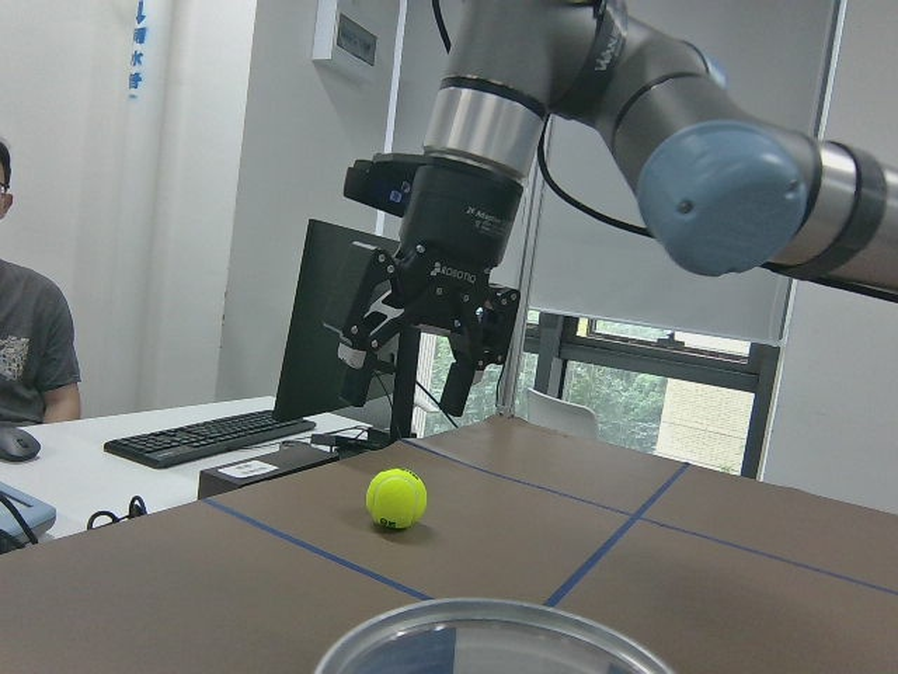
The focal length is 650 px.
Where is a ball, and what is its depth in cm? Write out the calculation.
Location: (397, 492)
Edge pixels: (396, 468), (396, 528)
Size in pixels = 528 − 468 = 60 px
True size ≈ 6.6 cm
Distance = focal length × true size ÷ size in pixels = 650 × 6.6 ÷ 60 = 71.5 cm
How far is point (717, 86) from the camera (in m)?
0.395
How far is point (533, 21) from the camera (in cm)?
39.5
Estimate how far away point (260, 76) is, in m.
2.192
